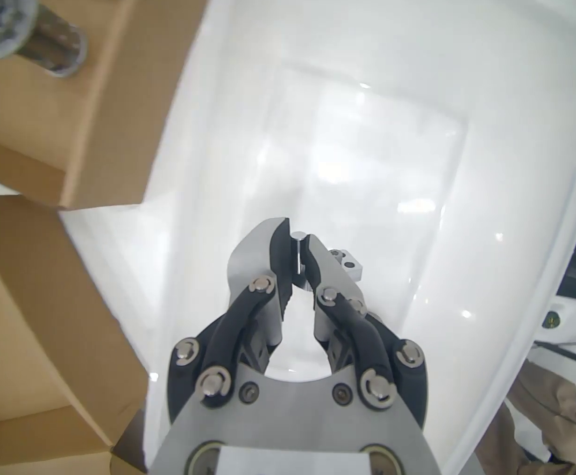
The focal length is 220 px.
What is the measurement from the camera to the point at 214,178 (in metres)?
0.18

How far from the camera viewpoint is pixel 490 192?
0.19 metres

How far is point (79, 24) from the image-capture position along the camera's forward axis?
15.2 cm

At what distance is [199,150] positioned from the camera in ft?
0.58

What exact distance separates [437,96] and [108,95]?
0.23 metres

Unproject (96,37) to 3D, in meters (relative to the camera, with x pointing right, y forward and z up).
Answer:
(-0.153, 0.158, 0.160)

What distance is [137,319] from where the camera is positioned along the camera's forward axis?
20.1cm

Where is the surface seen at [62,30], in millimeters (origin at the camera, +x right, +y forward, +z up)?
(-165, 138, 151)

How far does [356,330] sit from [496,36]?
0.27 m

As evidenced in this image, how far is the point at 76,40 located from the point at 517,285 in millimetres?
441

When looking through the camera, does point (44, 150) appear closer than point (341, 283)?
No

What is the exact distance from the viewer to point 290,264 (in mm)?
127

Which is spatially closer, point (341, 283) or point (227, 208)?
point (341, 283)

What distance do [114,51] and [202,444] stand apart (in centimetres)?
18.2

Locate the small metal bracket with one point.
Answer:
(346, 265)

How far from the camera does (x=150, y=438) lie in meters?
0.22

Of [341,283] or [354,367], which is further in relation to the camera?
[341,283]

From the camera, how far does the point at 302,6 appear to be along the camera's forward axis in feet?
0.52
